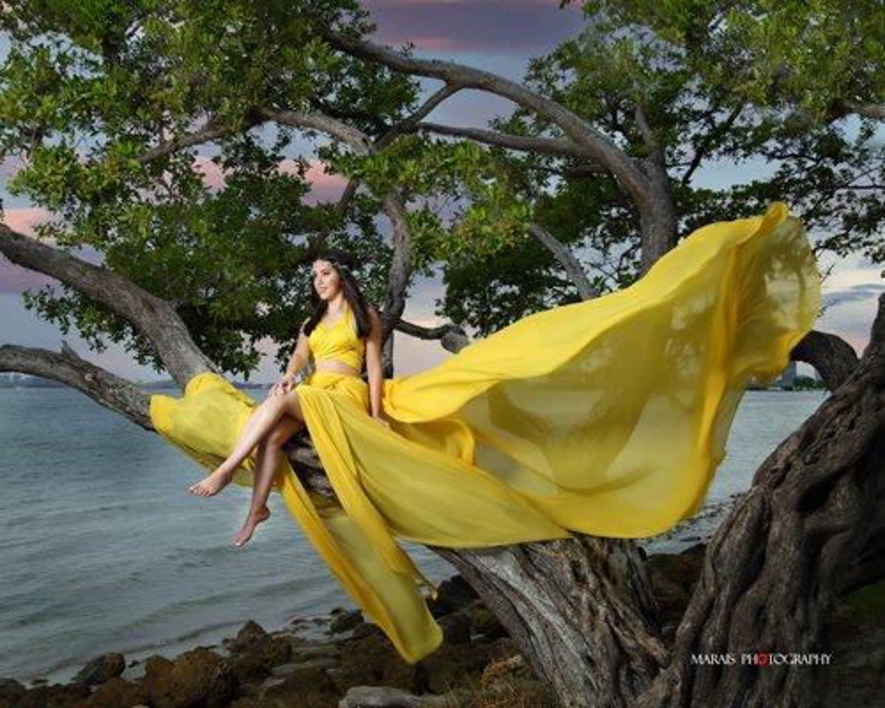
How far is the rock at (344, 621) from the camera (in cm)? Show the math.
Edges: (329, 628), (363, 616)
Actual span ≈ 38.1 cm
Span in the image = sqrt((363 - 329)^2 + (628 - 616)^2) = 36 px
Focal length ≈ 1100 px
Depth = focal length * actual span / span in the image = 1100 * 38.1 / 36 = 1164.2 cm
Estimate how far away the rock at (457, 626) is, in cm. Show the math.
Edges: (439, 623), (471, 623)
Actual span ≈ 26.7 cm
Span in the image = 471 - 439 = 32 px
Depth = focal length * actual span / span in the image = 1100 * 26.7 / 32 = 917.8 cm
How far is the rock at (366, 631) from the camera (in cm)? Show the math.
Edges: (351, 637), (384, 634)
Actual span ≈ 31.2 cm
Span in the image = sqrt((384 - 351)^2 + (637 - 634)^2) = 33 px
Depth = focal length * actual span / span in the image = 1100 * 31.2 / 33 = 1040.0 cm
